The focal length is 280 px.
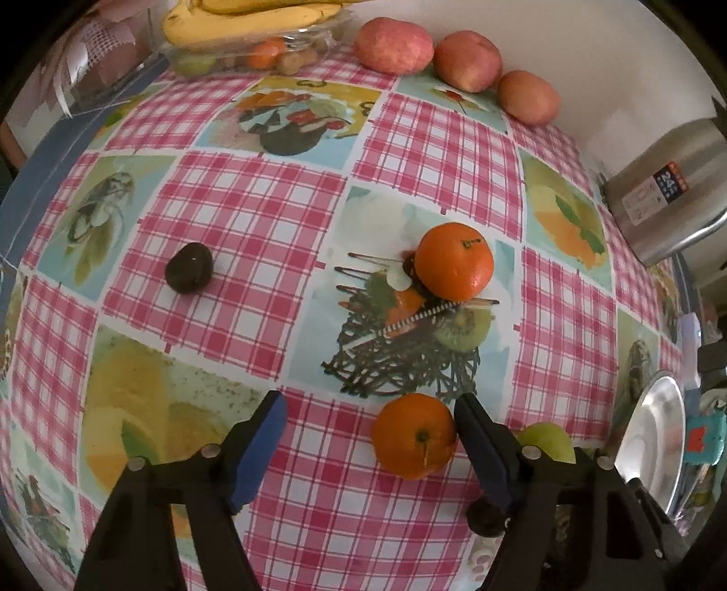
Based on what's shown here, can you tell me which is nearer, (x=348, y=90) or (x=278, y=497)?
(x=278, y=497)

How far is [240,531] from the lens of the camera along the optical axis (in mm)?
100

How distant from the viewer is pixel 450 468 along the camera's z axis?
0.418 feet

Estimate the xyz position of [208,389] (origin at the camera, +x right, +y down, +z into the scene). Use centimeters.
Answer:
(-7.7, 3.3, 11.6)

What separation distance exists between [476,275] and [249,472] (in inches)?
4.76

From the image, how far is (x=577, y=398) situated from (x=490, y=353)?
0.284ft

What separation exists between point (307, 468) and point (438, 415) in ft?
0.215

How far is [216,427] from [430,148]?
0.221m

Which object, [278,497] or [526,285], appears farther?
[526,285]

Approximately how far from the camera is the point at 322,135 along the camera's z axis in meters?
0.160

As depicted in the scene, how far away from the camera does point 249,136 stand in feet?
0.495

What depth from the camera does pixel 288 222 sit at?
0.468 ft

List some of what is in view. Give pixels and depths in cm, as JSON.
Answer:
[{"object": "dark fruit", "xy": [188, 268], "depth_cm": 11.0}, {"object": "small orange", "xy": [415, 436], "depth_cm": 10.1}]

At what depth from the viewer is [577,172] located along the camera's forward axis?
219 mm

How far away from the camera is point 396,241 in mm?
151

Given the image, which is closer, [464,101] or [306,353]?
[306,353]

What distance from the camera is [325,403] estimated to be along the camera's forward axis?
12.5 cm

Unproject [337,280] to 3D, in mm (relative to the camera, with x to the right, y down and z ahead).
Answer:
(-16, -20, 140)
